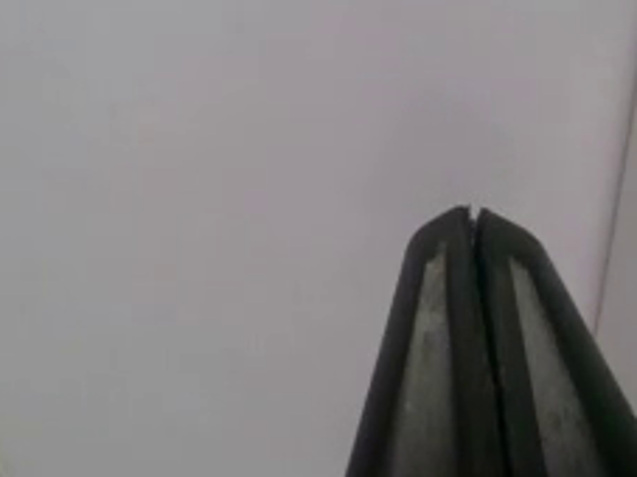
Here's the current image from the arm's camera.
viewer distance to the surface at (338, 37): 56.1 cm.
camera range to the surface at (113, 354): 70.6 cm.
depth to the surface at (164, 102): 58.7 cm.
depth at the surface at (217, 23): 55.7 cm.
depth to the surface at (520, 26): 55.3 cm.
